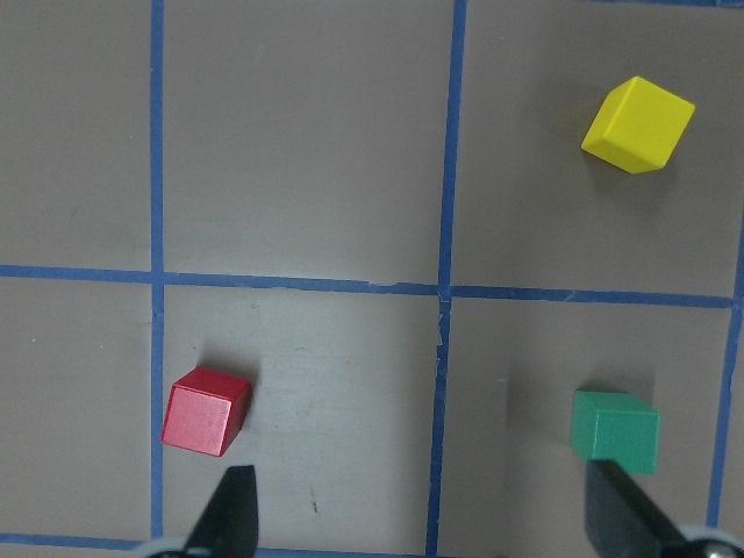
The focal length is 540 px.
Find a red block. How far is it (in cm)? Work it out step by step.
Position in the image: (207, 403)
Endpoints: (196, 451), (216, 372)
Size in pixels = sqrt((216 - 196)^2 + (451 - 372)^2) = 81 px
Actual size ≈ 6.4 cm
Distance = focal length * actual size / size in pixels = 540 * 6.4 / 81 = 42.7 cm
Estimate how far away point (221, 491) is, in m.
0.13
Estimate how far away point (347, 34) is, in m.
0.42
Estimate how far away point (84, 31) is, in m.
0.43
